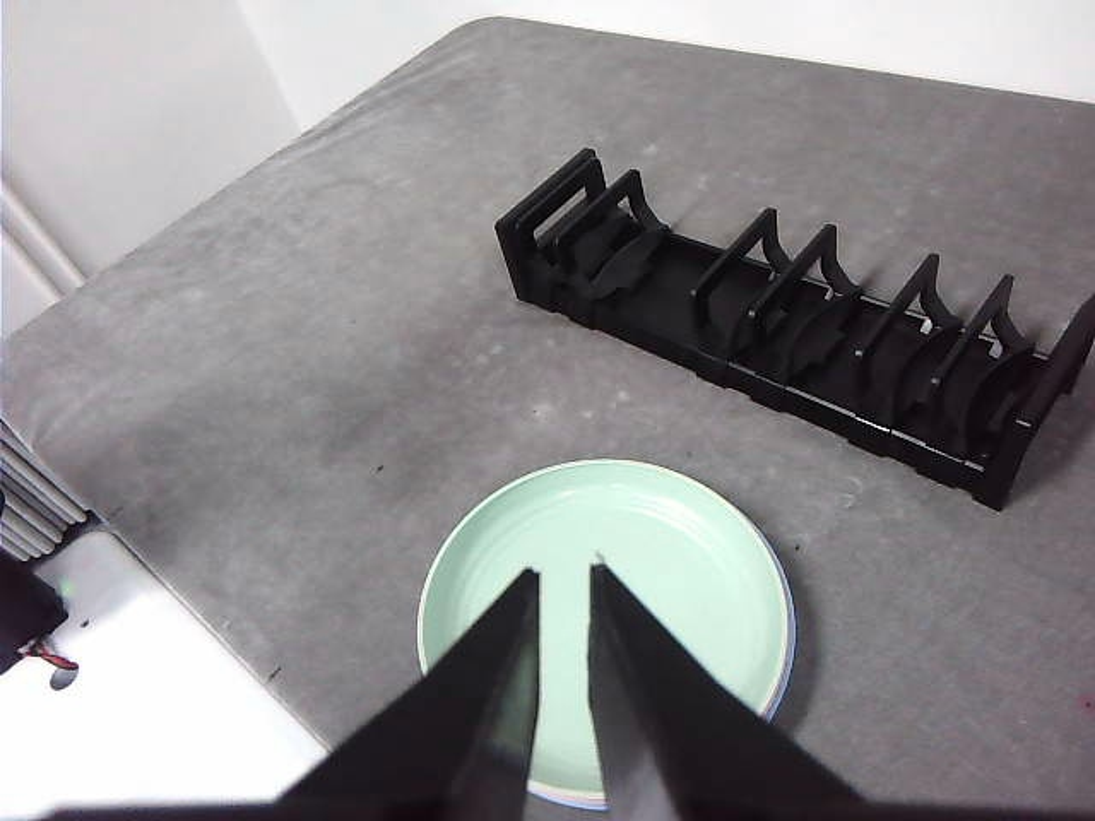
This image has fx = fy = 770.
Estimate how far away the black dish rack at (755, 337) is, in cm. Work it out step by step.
True span ≈ 39.3 cm
Opposite edges: (544, 181), (1051, 405)
Span in pixels = √((1051 - 544)² + (405 - 181)²) = 554 px
Depth = focal length · true span / span in pixels = 770 · 39.3 / 554 = 54.6 cm
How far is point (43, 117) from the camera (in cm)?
132.0
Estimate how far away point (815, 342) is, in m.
0.544
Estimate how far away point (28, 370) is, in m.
0.744
